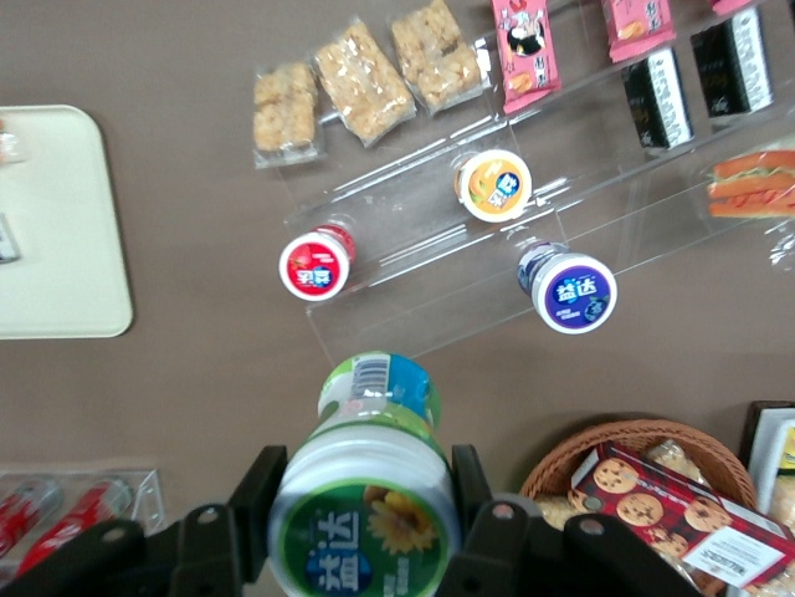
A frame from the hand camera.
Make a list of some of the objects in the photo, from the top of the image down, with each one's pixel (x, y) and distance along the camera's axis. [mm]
- pink snack package: [526, 46]; 439 mm
- black snack package: [731, 56]; 369 mm
- packaged sandwich: [435, 59]; 467 mm
- black snack package: [652, 86]; 375 mm
- packaged sandwich: [369, 96]; 476 mm
- packaged sandwich: [286, 128]; 475 mm
- packaged sandwich: [755, 184]; 350 mm
- clear acrylic display rack: [427, 275]; 542 mm
- white plastic tray: [68, 280]; 574 mm
- packaged sandwich: [670, 454]; 568 mm
- brown wicker basket: [724, 473]; 566 mm
- clear acrylic display rack: [147, 506]; 632 mm
- packaged sandwich: [557, 510]; 567 mm
- red cookie box: [681, 518]; 526 mm

